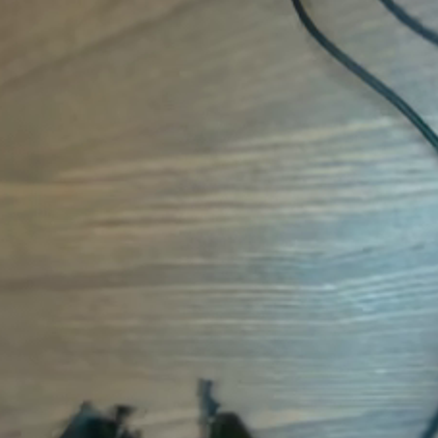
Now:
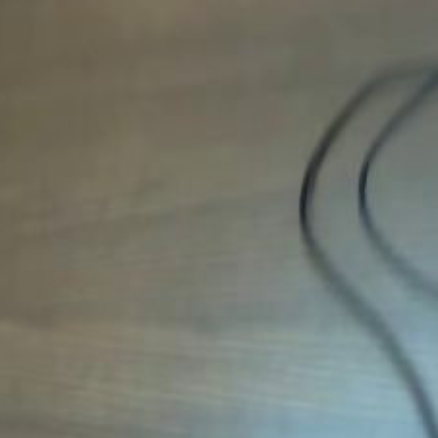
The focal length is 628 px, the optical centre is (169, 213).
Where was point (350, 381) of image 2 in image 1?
[375, 172]
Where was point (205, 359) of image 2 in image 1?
[211, 181]
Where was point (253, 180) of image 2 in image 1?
out of view
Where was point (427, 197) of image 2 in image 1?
out of view
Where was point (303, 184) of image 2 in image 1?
out of view
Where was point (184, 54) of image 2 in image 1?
out of view
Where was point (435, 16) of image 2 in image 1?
out of view
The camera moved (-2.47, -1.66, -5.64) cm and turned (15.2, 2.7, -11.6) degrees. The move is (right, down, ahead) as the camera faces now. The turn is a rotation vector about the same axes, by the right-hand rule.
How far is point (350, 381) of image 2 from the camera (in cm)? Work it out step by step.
Match in image 1: (375, 172)
Lens distortion: small
With the camera's turn undone = (375, 172) rotated by (-15.2, -2.7, 11.6) degrees = (335, 379)
Shift in x = 335 − 350 = -15 px
Pixels from centre = 335 − 169 = 166 px
Depth = (focal length × move right − pixels from centre × move ahead) ÷ shift = (628 × (-2.47) − 166 × (-5.64)) ÷ (-15) = (-1551.16 − (-936.24)) ÷ (-15) = -614.92 ÷ (-15) = 41.0 cm
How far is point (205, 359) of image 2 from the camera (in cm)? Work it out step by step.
Match in image 1: (211, 181)
Lens distortion: small
With the camera's turn undone = (211, 181) rotated by (-15.2, -2.7, 11.6) degrees = (171, 355)
Shift in x = 171 − 205 = -34 px
Pixels from centre = 171 − 169 = 2 px
Depth = (focal length × move right − pixels from centre × move ahead) ÷ shift = (628 × (-2.47) − 2 × (-5.64)) ÷ (-34) = (-1551.16 − (-11.28)) ÷ (-34) = -1539.88 ÷ (-34) = 45.3 cm
